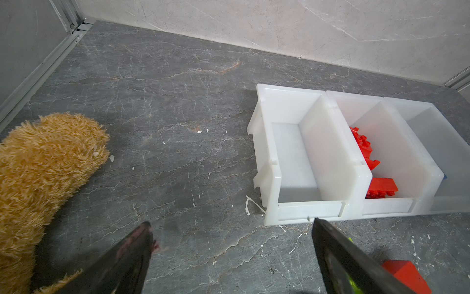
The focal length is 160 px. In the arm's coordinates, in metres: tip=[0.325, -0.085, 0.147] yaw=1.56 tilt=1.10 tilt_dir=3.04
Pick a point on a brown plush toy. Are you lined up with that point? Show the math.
Brown plush toy: pixel (52, 152)
Spot straight below the gripper: (215, 251)
Offset right in the image ≈ -0.159 m
Offset up in the image ≈ 0.064 m
Image right, in the arm's axes = (cos(yaw), sin(yaw)) = (cos(1.56), sin(1.56)) = (0.011, 1.000)
Image up, in the arm's axes = (-sin(yaw), cos(yaw)) = (-1.000, 0.011)
Move = offset right × image right + offset up × image up = -0.159 × (0.011, 1.000) + 0.064 × (-1.000, 0.011) = (-0.066, -0.158) m
Goal = tip + move = (0.325, -0.085) + (-0.066, -0.158) = (0.259, -0.243) m
Length of the move = √((-0.066)² + (-0.158)²) = 0.171 m
Lined up (within 0.02 m)? 0.171 ≥ 0.02, so no
